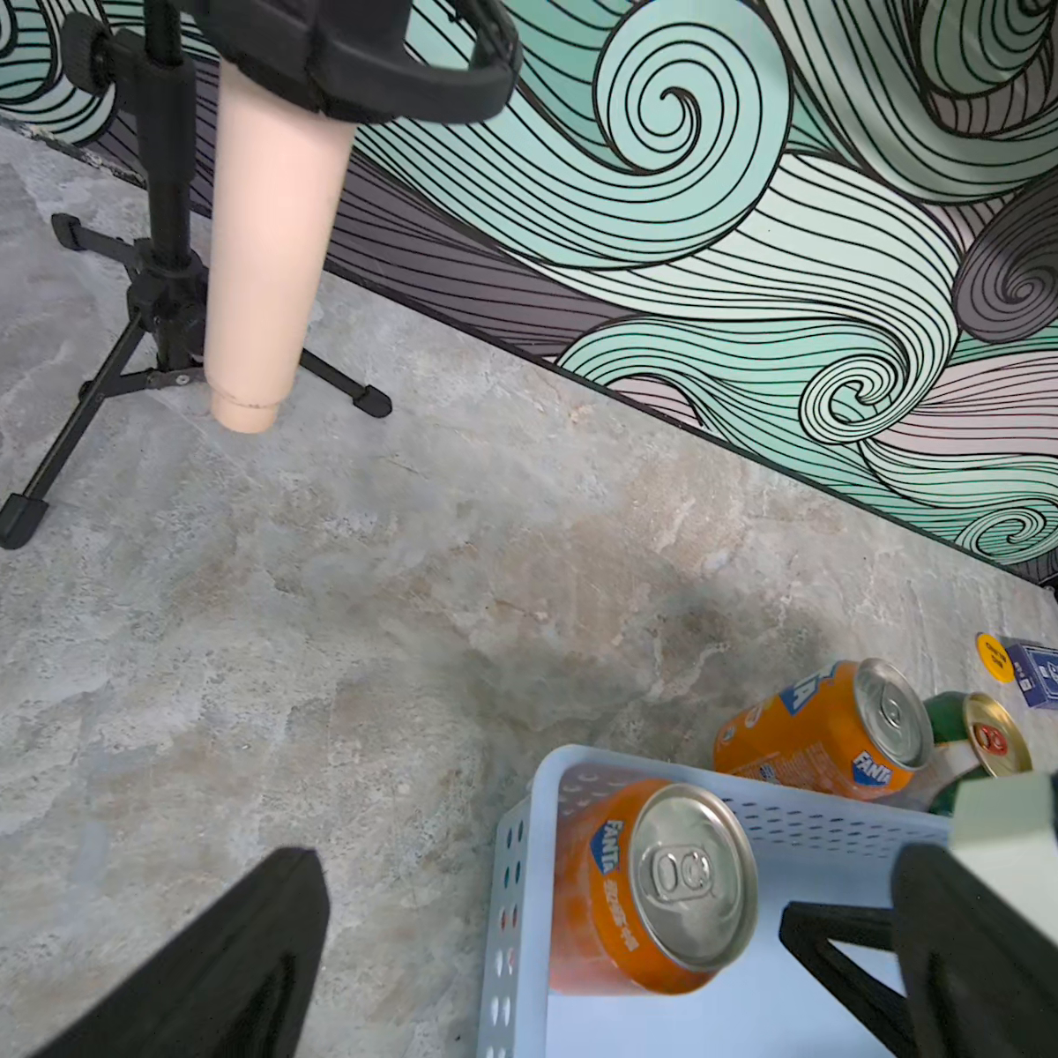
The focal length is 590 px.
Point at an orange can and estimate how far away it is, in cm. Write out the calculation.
Pixel: (655, 872)
Opposite edges: (555, 887), (756, 887)
Apparent size = 756 - 555 = 201 px
Physical size ≈ 7.2 cm
Depth = focal length · physical size / apparent size = 590 · 7.2 / 201 = 21.1 cm
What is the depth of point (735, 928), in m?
0.203
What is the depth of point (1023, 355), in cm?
53.9
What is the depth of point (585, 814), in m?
0.230
